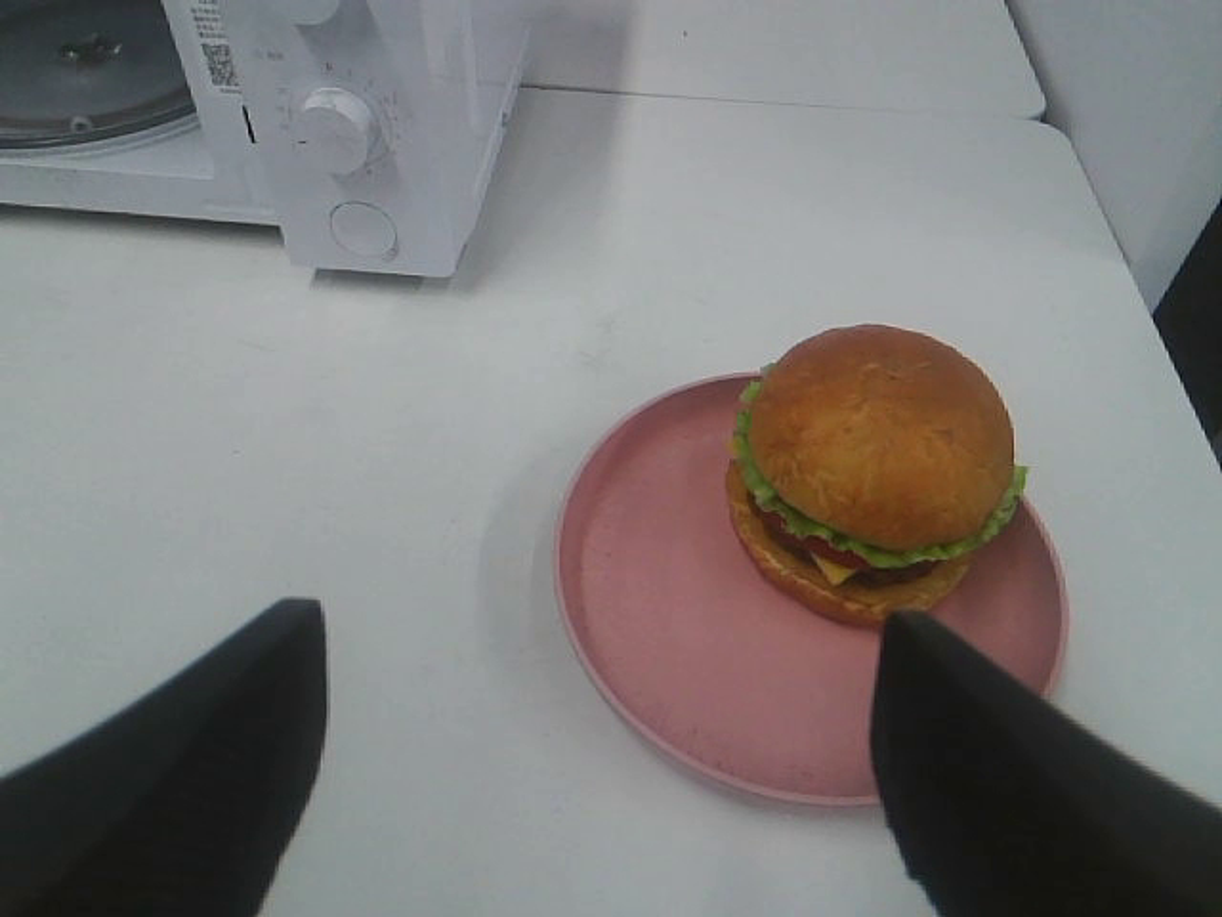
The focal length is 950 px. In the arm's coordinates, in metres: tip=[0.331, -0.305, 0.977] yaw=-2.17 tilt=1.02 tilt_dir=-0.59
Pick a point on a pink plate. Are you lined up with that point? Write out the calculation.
Pink plate: at (669, 633)
Where the gripper would land if it went straight down: below the image
Offset right in the image ~ 0.026 m
Offset up in the image ~ 0.120 m
Image right, in the arm's axes = (cos(yaw), sin(yaw)) = (cos(-2.17), sin(-2.17)) = (-0.564, -0.826)
Image up, in the arm's axes = (-sin(yaw), cos(yaw)) = (0.826, -0.564)
Move = offset right * image right + offset up * image up = 0.026 * (-0.564, -0.826) + 0.120 * (0.826, -0.564) = (0.084, -0.089) m
New position = tip + move = (0.331, -0.305) + (0.084, -0.089) = (0.415, -0.394) m
Length of the move = sqrt(0.084**2 + (-0.089)**2) = 0.122 m
Lined up (within 0.02 m)? 0.122 >= 0.02, so no
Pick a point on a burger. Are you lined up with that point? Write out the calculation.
Burger: at (873, 472)
Where the gripper would land if it went straight down: below the image
Offset right in the image ~ 0.092 m
Offset up in the image ~ 0.138 m
Image right, in the arm's axes = (cos(yaw), sin(yaw)) = (cos(-2.17), sin(-2.17)) = (-0.564, -0.826)
Image up, in the arm's axes = (-sin(yaw), cos(yaw)) = (0.826, -0.564)
Move = offset right * image right + offset up * image up = 0.092 * (-0.564, -0.826) + 0.138 * (0.826, -0.564) = (0.062, -0.154) m
New position = tip + move = (0.331, -0.305) + (0.062, -0.154) = (0.393, -0.459) m
Length of the move = sqrt(0.062**2 + (-0.154)**2) = 0.166 m
Lined up (within 0.02 m)? 0.166 >= 0.02, so no
